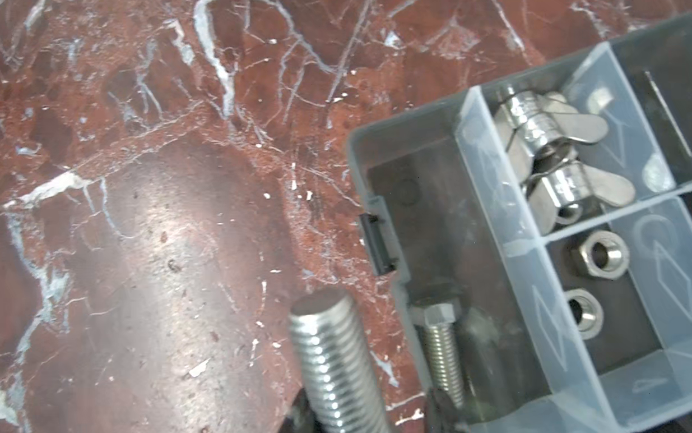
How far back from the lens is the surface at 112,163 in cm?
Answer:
24.6 centimeters
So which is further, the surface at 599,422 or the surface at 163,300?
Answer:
the surface at 163,300
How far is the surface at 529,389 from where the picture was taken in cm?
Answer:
20.1 centimeters
